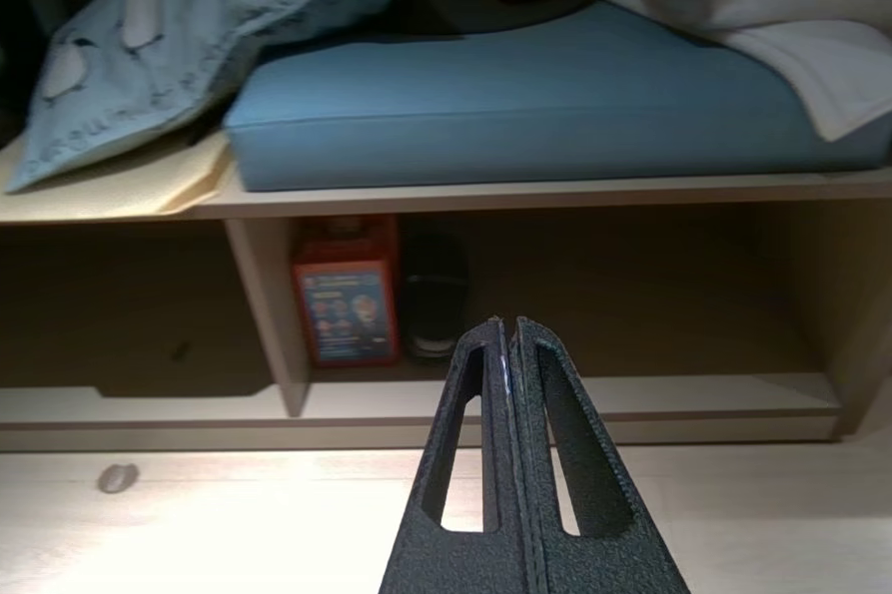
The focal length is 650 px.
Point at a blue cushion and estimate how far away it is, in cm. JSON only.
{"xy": [588, 96], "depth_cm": 68.6}
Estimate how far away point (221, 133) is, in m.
0.80
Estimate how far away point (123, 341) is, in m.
1.10
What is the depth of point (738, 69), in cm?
68.9
